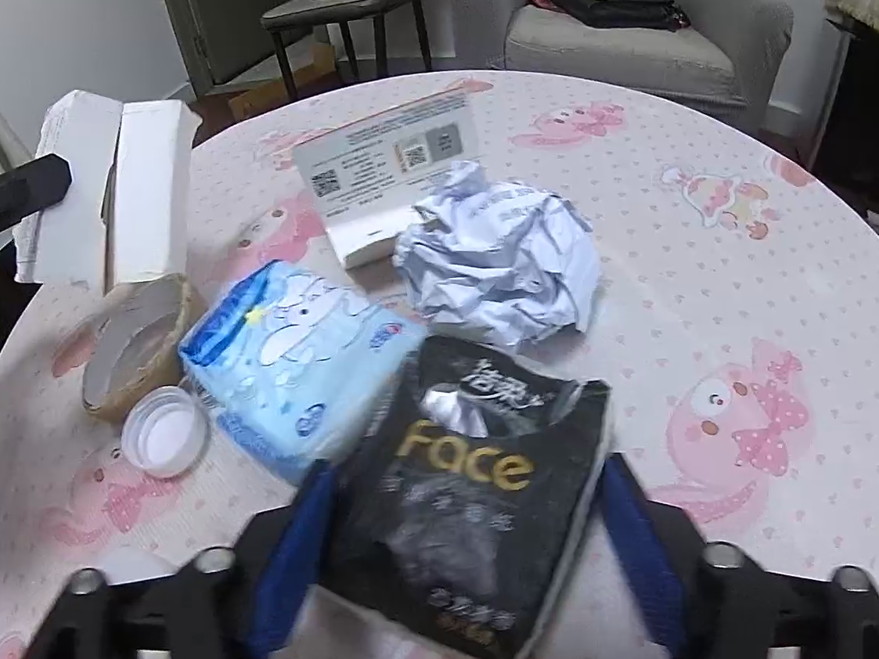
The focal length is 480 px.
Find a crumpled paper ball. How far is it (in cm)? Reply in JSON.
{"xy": [499, 271], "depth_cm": 13.2}
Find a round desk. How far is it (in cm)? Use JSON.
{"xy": [742, 295], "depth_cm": 16.2}
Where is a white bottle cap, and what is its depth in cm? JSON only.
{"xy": [167, 432], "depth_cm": 13.8}
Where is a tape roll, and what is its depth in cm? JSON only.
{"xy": [136, 350], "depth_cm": 16.5}
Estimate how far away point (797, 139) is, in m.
1.185
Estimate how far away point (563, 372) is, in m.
0.148
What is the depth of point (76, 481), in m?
0.130
